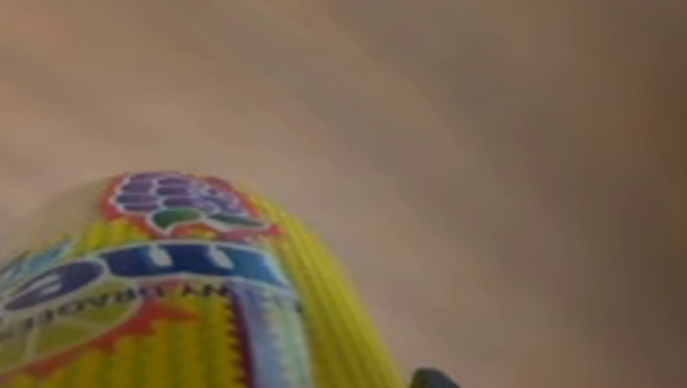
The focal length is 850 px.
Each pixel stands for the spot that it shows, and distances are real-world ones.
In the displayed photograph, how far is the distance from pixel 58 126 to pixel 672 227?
47.9 cm

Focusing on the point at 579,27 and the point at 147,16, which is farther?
the point at 579,27

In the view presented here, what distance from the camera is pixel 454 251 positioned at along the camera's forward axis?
46.8cm

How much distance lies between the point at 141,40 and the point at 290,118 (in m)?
0.084

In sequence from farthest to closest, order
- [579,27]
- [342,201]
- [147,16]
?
[579,27]
[342,201]
[147,16]

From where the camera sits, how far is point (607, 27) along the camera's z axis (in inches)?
22.00

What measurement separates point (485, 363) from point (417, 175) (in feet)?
0.403

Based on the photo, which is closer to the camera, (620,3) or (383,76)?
(383,76)

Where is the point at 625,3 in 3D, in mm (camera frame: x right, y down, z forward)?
(174, -121, 572)

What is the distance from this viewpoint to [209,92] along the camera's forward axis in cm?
34.1

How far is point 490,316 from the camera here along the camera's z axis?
0.498 metres

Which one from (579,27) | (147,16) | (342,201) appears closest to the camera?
(147,16)

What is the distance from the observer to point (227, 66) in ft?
1.136

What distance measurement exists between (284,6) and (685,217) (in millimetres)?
400

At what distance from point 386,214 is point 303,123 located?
7.3 cm

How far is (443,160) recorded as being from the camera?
45.5 centimetres

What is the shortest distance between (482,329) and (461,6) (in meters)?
0.175

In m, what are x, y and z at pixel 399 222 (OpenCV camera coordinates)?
(0.025, 0.013, 0.434)

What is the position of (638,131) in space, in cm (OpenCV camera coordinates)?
(18.7, -4.2, 59.7)

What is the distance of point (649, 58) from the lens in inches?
23.60

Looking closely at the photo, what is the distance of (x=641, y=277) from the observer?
24.27 inches

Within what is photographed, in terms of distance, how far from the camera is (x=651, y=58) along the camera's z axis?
0.602 meters
